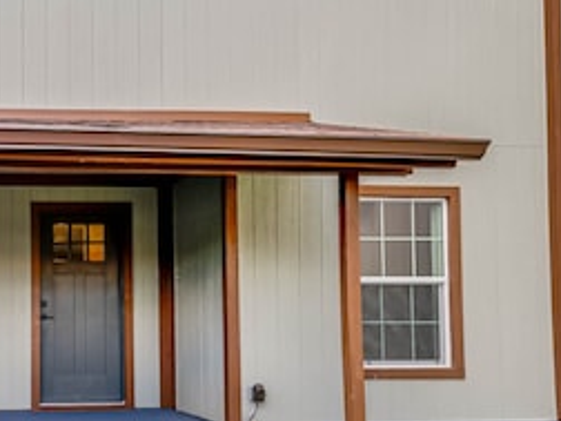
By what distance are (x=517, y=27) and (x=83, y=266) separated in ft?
14.3

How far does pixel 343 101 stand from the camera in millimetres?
8389

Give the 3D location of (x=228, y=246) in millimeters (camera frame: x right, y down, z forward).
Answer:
(-410, 273, 7865)

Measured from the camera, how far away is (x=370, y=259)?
847 centimetres

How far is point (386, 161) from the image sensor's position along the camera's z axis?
649cm

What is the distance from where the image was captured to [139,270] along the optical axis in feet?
30.8

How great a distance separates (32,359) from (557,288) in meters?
4.55

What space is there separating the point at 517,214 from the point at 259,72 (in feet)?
8.11

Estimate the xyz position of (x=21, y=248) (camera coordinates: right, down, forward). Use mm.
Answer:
(-2363, 352, 9075)

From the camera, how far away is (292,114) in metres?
8.21

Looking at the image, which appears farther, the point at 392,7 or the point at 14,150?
the point at 392,7

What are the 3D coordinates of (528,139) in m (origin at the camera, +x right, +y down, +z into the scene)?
(2.05, -0.61, 8.82)

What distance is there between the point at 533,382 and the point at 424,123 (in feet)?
7.54

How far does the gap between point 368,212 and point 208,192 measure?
4.33 ft

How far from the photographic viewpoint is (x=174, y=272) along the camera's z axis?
30.6ft

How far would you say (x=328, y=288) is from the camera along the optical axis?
27.4ft

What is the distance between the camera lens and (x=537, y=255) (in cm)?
880

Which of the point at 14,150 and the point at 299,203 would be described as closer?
the point at 14,150

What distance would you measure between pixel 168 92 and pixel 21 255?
2280 millimetres

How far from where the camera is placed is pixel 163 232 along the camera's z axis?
9407 mm
